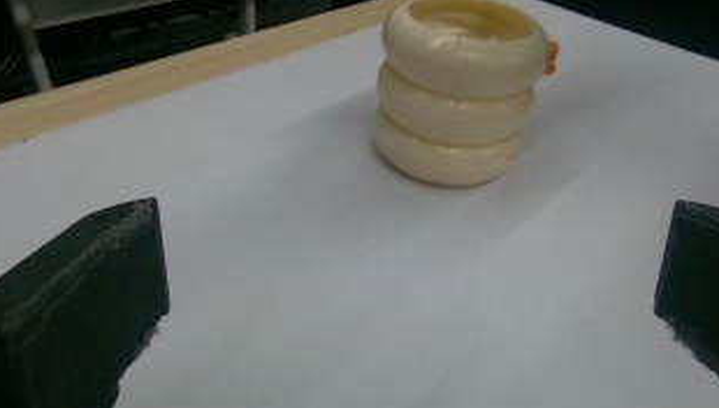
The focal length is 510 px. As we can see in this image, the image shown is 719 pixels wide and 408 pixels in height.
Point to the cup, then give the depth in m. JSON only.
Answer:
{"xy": [460, 89], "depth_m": 0.281}

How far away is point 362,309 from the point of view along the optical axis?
0.253m

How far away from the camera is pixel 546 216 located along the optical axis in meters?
0.320

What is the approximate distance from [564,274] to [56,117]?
383 millimetres

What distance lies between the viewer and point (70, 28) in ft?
5.694

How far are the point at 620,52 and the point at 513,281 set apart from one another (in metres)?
0.393

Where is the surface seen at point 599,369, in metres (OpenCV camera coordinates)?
(0.113, 0.078, 0.238)

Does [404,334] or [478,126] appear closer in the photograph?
[404,334]

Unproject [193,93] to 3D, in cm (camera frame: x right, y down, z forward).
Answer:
(-13.1, -8.7, 39.6)

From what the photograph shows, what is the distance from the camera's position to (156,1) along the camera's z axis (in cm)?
161.4

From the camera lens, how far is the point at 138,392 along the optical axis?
0.212 metres

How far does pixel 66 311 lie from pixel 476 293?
23.0cm

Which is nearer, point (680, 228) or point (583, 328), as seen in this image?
point (680, 228)

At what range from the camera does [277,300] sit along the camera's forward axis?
25.3cm

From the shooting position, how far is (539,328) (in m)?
0.253

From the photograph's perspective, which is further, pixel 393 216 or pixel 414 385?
pixel 393 216

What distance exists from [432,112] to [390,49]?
0.045m

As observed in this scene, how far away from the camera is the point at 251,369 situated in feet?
0.735
